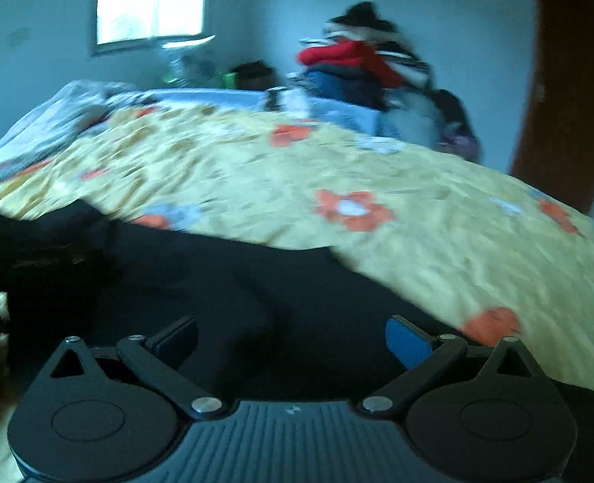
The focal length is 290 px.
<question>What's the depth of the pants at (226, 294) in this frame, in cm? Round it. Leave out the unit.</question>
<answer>18</answer>
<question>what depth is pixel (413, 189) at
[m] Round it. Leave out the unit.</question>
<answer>0.38</answer>
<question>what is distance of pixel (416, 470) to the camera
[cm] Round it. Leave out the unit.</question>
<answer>3</answer>
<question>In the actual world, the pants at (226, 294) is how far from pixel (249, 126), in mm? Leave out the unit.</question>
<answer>514</answer>
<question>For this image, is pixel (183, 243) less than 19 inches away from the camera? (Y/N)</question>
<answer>Y</answer>
